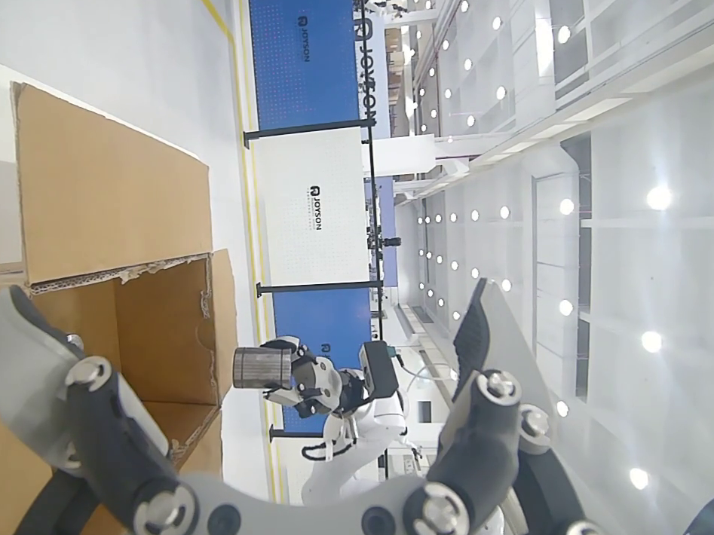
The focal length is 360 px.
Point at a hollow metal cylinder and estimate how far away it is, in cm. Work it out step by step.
Position in the image: (259, 369)
Edges: (233, 368), (290, 368)
Apparent size = 290 - 233 = 57 px
Actual size ≈ 7.0 cm
Distance from the camera = focal length · actual size / apparent size = 360 · 7.0 / 57 = 44.2 cm
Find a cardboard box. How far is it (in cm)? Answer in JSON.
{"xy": [118, 267], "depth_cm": 28.1}
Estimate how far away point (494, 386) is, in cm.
8.0
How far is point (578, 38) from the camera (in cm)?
402.1
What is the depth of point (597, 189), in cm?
418.1
